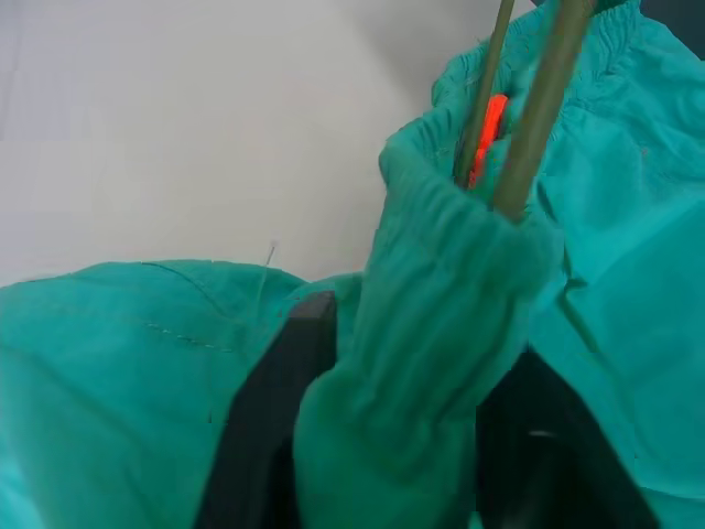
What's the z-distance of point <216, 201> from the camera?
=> 24.1 centimeters, roughly.
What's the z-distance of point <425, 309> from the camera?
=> 6.1 centimeters, roughly.
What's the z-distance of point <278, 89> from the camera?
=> 27.9 centimeters, roughly.
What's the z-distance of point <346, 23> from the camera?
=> 30.1 centimeters, roughly.
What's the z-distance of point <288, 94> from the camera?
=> 27.5 centimeters, roughly.
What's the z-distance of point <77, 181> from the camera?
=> 27.0 centimeters, roughly.
